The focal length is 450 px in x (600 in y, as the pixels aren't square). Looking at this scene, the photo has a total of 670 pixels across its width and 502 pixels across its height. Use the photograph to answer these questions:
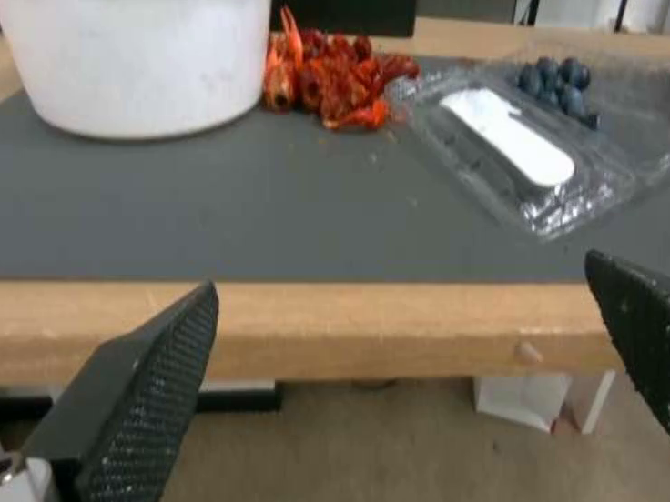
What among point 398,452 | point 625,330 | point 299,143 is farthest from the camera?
point 398,452

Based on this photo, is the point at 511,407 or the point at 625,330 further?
the point at 511,407

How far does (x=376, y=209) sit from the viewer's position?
284mm

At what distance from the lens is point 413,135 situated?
14.70 inches

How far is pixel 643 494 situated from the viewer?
102.8 cm

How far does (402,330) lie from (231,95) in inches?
8.92

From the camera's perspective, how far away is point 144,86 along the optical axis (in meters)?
0.32

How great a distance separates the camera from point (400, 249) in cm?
25.3

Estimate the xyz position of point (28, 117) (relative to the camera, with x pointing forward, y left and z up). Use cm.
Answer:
(36.7, 24.6, 8.1)

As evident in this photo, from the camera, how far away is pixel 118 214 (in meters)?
0.27

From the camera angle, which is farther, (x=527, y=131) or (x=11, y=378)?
(x=527, y=131)

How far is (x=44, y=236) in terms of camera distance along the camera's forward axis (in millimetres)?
250

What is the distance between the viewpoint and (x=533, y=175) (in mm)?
284

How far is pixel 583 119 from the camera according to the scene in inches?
14.14

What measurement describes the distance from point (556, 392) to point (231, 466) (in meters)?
0.81

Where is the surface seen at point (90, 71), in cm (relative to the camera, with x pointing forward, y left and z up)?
(30.9, 16.6, 9.2)

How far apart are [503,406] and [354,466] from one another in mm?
418

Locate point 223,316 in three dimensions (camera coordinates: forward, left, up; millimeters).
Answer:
(212, 52, -23)

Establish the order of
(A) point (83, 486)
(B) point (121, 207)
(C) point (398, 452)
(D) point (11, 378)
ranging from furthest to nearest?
(C) point (398, 452) → (B) point (121, 207) → (D) point (11, 378) → (A) point (83, 486)

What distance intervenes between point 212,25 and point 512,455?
1.07m

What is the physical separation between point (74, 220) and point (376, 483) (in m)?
0.92

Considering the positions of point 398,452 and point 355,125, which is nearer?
point 355,125

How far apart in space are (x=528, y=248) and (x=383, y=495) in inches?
34.17
